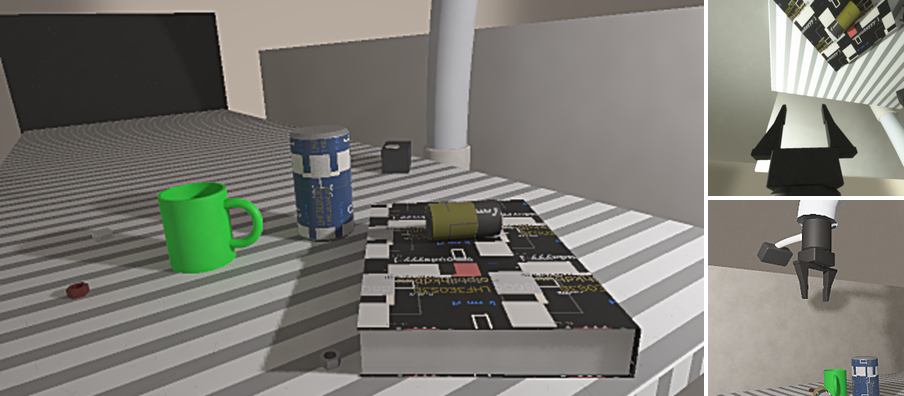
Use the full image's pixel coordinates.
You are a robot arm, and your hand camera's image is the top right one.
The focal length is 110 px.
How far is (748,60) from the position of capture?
122.6 cm

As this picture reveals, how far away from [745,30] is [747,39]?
76 mm

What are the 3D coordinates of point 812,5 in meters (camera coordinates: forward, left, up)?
(0.232, -0.014, 0.196)

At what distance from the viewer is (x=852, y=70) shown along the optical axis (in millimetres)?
376

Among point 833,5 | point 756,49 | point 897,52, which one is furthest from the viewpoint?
point 756,49

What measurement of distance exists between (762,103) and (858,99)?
154.2 cm

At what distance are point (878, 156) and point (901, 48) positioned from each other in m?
0.472

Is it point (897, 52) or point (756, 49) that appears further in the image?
point (756, 49)

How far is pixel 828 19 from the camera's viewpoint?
9.77 inches

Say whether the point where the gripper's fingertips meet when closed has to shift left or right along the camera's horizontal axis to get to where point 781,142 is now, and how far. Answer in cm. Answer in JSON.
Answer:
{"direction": "left", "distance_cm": 10.4}

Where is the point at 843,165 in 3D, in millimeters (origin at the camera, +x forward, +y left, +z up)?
(461, -158, -284)

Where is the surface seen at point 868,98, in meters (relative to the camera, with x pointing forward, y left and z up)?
(0.464, -0.267, -0.001)

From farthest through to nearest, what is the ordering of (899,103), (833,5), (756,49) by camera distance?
(756,49), (899,103), (833,5)

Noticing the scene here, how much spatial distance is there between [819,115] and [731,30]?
44.96 inches

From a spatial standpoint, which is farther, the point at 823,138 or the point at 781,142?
the point at 823,138

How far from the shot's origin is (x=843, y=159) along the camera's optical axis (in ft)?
1.564

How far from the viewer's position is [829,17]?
9.66 inches

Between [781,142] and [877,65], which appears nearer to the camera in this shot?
[877,65]

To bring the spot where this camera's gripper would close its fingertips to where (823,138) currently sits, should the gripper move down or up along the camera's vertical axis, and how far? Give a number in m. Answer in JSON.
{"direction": "down", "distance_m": 0.186}

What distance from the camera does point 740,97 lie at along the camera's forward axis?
1.621m

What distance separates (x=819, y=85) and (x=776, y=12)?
253mm

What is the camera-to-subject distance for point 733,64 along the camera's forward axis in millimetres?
1259

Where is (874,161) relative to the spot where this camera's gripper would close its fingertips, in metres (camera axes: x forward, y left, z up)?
(0.350, -0.316, -0.278)

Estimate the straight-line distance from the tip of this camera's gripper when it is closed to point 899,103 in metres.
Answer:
0.534

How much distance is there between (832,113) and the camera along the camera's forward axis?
662 millimetres

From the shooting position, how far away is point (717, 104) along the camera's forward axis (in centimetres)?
173.0

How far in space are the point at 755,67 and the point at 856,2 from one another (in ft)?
4.197
